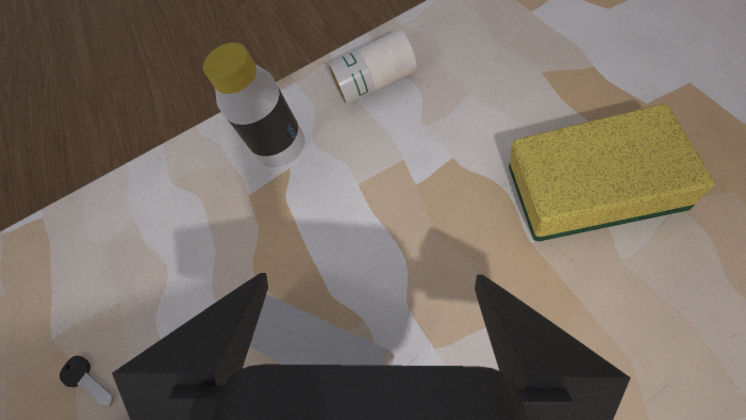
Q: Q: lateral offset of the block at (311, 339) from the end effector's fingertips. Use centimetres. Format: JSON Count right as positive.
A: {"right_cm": -3.5}
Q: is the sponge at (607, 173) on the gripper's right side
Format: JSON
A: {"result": true}
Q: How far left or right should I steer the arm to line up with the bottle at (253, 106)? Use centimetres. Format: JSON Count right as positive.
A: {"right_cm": -7.7}
